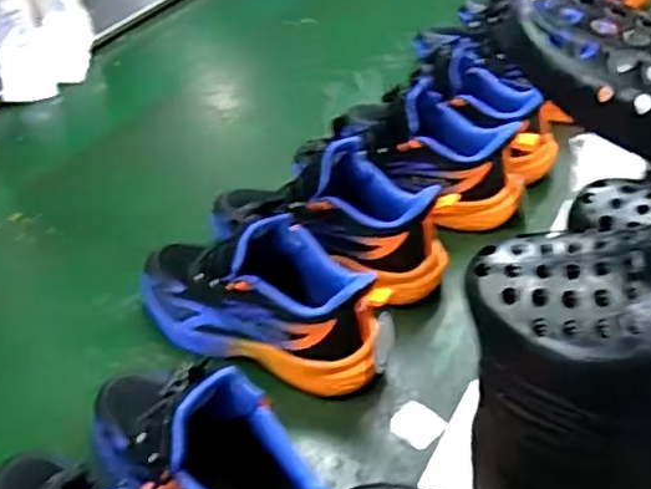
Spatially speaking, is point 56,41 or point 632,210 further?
point 56,41

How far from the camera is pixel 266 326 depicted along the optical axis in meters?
0.617

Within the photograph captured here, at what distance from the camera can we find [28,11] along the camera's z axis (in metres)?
1.117

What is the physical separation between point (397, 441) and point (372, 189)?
232mm

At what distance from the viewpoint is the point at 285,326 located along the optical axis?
2.000ft

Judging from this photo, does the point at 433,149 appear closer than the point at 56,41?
Yes

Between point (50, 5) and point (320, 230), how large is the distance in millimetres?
764

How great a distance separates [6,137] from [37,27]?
0.598ft

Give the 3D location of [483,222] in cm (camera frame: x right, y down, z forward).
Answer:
(17.0, -2.5, 78.9)

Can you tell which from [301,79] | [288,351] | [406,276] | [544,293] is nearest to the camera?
[544,293]

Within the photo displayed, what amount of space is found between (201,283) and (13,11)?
2.324 feet

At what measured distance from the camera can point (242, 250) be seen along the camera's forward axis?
23.20 inches

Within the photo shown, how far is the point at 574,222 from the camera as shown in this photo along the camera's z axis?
0.474 meters

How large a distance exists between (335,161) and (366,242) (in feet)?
0.267

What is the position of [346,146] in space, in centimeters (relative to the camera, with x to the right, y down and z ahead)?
(2.0, -9.3, 68.7)

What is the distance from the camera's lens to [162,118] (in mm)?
1254

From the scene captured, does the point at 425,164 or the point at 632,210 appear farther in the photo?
the point at 425,164

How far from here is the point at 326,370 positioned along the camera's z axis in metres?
0.607

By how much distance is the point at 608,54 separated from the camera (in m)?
0.313

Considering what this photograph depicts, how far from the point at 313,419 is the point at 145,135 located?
30.16 inches

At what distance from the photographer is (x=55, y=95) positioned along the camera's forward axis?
43.47 inches

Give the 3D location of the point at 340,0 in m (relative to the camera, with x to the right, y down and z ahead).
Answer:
(0.031, -0.509, 1.499)

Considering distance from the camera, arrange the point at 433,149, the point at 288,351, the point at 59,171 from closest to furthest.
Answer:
the point at 288,351 < the point at 433,149 < the point at 59,171
